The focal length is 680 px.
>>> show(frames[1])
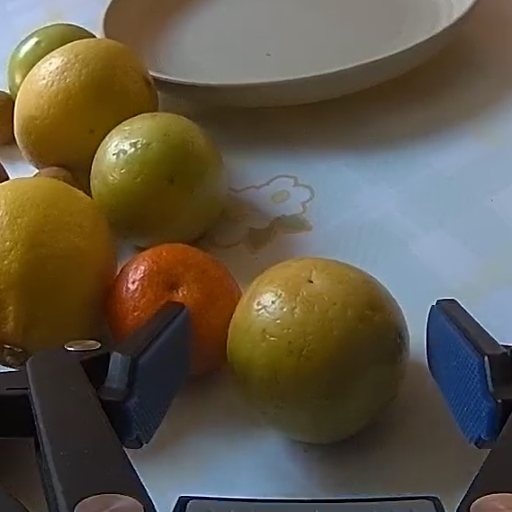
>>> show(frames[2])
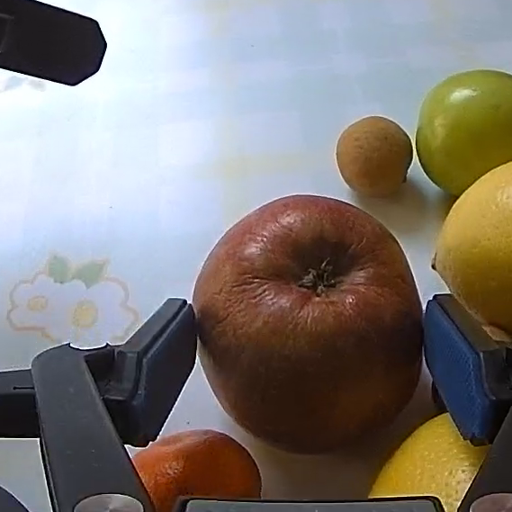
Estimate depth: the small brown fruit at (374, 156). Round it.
approximately 0.23 m
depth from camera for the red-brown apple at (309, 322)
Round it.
approximately 0.13 m
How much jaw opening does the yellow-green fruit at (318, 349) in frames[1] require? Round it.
approximately 0.04 m
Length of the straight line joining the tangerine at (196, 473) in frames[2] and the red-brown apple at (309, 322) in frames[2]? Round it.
approximately 0.05 m
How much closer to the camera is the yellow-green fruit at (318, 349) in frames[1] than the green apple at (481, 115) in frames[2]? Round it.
0.08 m
